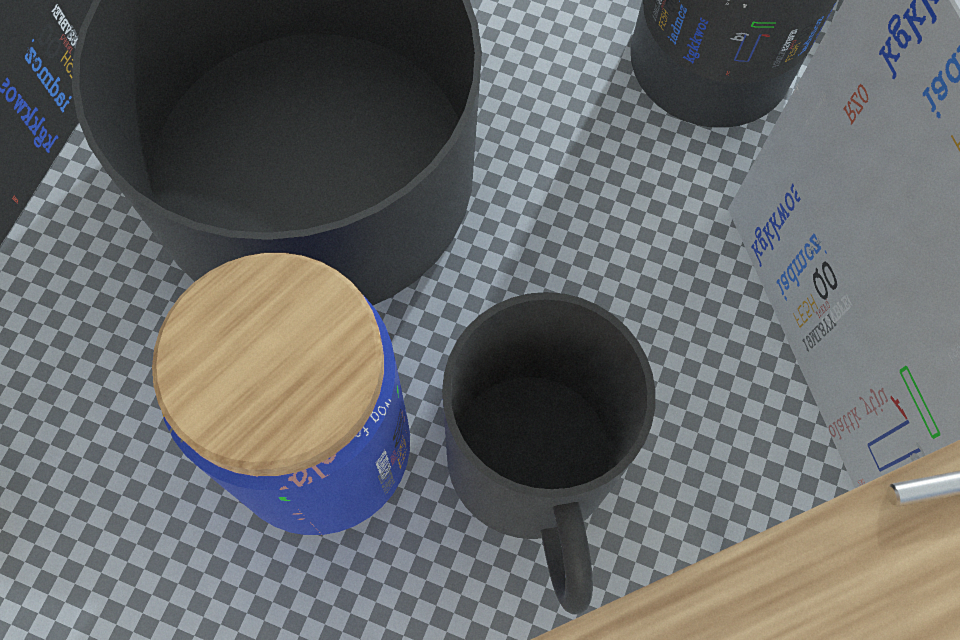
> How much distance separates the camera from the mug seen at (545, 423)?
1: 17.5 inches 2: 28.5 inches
1
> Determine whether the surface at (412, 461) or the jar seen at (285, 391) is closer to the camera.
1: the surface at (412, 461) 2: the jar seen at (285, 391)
2
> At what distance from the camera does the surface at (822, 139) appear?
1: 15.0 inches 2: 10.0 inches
1
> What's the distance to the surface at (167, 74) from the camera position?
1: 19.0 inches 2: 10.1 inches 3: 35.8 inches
1
